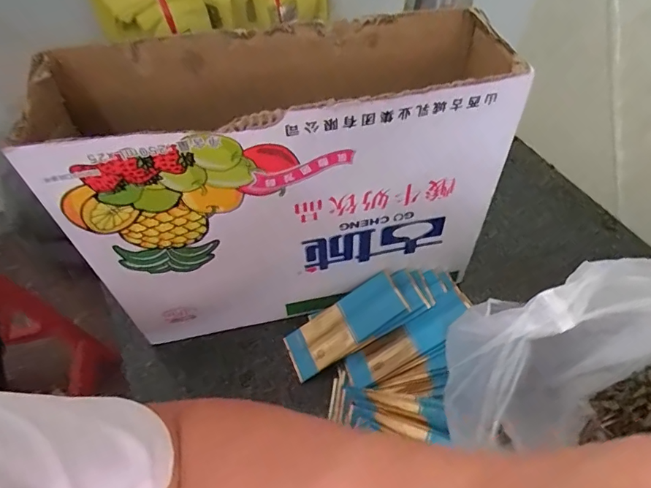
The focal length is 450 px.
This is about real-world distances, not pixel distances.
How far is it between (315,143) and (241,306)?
206 millimetres

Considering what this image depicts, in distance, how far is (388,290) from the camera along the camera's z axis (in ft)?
1.440

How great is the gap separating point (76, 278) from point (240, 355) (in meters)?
1.101

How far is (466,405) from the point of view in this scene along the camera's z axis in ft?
0.979

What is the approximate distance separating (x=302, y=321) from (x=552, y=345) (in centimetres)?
25.8

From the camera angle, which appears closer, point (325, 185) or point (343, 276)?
point (325, 185)

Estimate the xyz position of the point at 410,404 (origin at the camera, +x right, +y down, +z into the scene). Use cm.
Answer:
(7.3, 13.8, 38.2)

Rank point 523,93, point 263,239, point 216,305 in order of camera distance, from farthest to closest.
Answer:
point 216,305, point 263,239, point 523,93

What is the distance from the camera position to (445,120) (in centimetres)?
33.1

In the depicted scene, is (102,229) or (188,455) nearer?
(188,455)

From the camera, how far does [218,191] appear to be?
0.337m

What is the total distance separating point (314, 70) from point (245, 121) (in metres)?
0.147

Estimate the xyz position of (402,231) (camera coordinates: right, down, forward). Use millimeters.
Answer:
(72, -11, 423)

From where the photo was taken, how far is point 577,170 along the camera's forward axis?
0.618 metres

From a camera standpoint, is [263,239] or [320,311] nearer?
[263,239]

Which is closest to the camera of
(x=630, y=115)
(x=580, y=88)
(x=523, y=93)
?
(x=523, y=93)

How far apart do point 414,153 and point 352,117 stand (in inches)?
2.66

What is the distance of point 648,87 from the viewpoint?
1.623 ft

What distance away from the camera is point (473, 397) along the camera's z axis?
0.297m

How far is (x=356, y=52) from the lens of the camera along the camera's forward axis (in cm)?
40.1

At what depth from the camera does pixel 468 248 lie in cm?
46.3

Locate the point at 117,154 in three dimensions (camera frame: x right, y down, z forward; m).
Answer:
(-0.129, -0.055, 0.294)

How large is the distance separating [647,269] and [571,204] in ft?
1.004
